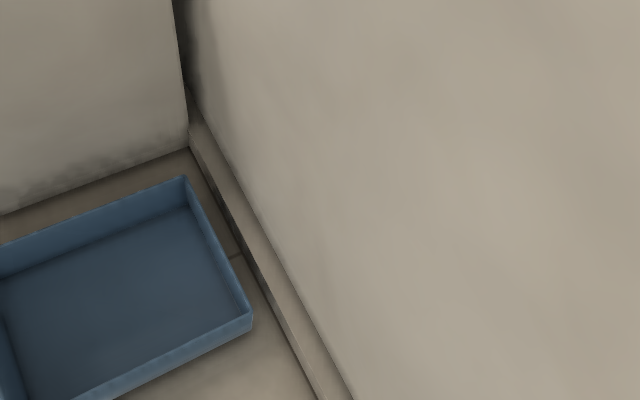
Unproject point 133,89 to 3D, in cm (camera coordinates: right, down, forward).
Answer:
(-38.9, -23.0, 115.1)

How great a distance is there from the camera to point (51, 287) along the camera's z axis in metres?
1.237

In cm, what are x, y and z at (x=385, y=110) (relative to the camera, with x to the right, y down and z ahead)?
(6.5, -8.9, 54.7)

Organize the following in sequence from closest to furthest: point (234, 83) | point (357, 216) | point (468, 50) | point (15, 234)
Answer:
1. point (468, 50)
2. point (357, 216)
3. point (234, 83)
4. point (15, 234)

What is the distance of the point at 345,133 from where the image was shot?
25.77 inches

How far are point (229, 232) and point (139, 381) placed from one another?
0.397m

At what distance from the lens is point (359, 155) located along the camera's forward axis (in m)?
0.644

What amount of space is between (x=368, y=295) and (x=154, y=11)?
63.9 centimetres

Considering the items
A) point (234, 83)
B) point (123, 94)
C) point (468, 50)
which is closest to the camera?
point (468, 50)

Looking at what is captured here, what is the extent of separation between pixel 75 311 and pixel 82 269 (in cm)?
9.7

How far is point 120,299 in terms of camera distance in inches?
49.03

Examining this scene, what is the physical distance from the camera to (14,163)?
116.3cm

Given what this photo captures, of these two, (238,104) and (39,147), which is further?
(39,147)

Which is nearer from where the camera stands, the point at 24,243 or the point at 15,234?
the point at 24,243

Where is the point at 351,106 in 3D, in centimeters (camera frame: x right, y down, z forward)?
(3.5, -10.4, 61.2)

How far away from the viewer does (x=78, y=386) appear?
115.6 centimetres

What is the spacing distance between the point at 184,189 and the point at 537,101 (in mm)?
1045

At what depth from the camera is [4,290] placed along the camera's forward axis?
1.221 m

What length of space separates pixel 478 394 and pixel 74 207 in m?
1.075

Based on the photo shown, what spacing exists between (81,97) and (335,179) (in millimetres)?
632

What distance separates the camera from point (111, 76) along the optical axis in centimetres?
108.8

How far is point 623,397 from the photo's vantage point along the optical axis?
1.313 feet

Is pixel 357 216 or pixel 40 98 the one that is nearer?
pixel 357 216
